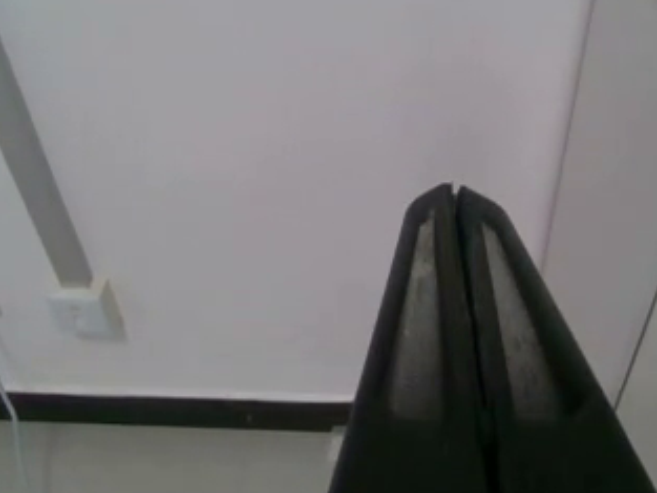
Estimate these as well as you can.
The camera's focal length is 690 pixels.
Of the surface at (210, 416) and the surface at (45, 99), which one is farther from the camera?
The surface at (210, 416).
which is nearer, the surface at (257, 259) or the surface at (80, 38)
The surface at (80, 38).
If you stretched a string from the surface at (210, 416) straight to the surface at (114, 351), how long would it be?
18.2 cm.
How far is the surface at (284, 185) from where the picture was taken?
78.3 cm.
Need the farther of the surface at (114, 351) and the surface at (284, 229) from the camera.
The surface at (114, 351).
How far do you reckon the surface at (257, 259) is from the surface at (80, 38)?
31.8 cm.
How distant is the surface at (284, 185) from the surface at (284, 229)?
6.6 cm.
